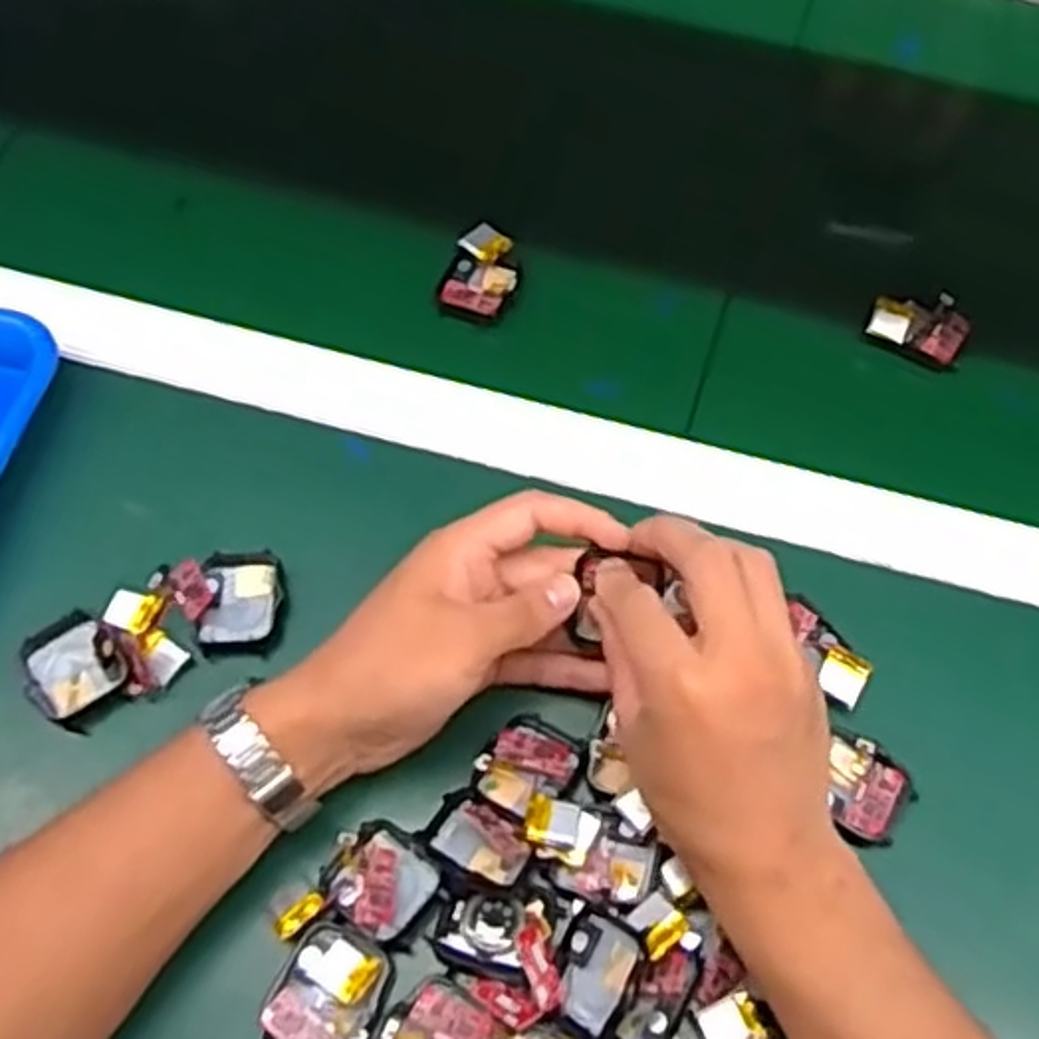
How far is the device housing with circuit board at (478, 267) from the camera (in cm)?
60.1
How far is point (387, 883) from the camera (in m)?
0.437
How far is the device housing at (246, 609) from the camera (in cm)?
49.9
